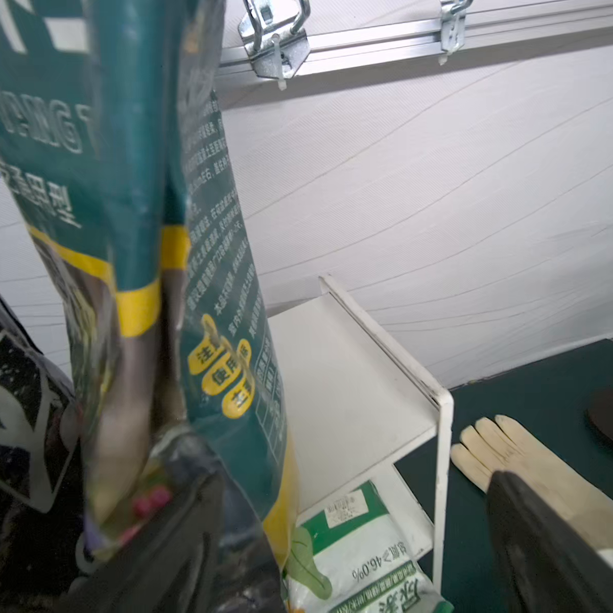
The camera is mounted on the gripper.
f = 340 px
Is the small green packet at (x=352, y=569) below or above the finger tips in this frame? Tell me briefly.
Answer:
In the frame, the small green packet at (x=352, y=569) is below the finger tips.
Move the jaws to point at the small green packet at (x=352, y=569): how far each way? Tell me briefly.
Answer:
It needs 0.003 m left and 0.233 m down.
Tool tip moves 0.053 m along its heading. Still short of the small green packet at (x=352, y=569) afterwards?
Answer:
Yes
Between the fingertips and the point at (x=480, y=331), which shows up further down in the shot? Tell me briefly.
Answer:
The fingertips are further down in the shot.
